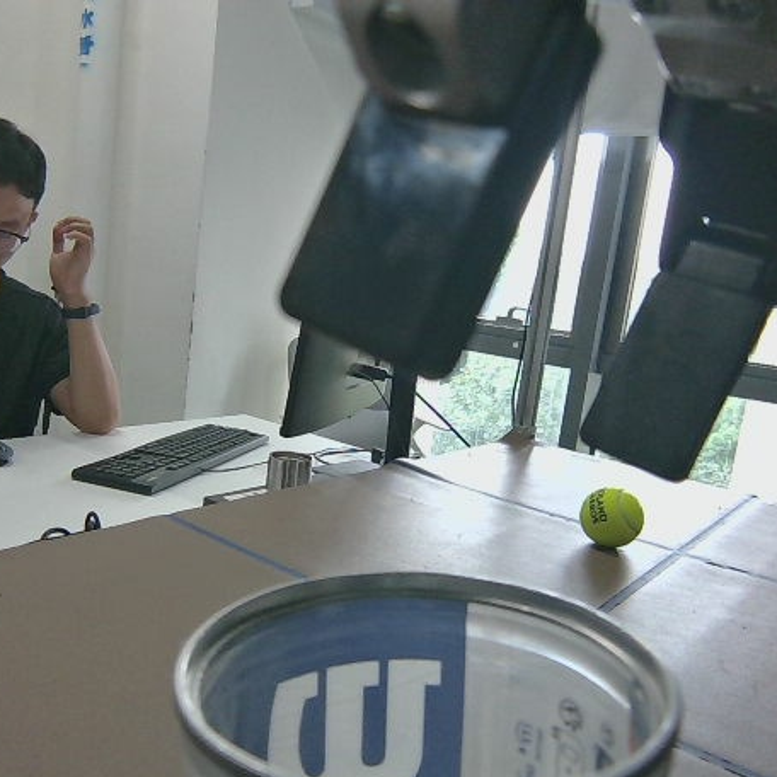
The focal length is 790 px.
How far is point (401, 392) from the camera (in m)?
1.265
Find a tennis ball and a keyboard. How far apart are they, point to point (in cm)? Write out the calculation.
Tennis ball: at (612, 515), depth ≈ 84.7 cm
Keyboard: at (154, 467), depth ≈ 128.4 cm
Difference in the image plane ≈ 60.2 cm
Depth difference = 128.4 - 84.7 = 43.7 cm
Distance = √(difference in the image plane² + depth difference²) = √(60.2² + 43.7²) = 74.4 cm
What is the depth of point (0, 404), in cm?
141.2
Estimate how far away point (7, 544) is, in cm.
95.5
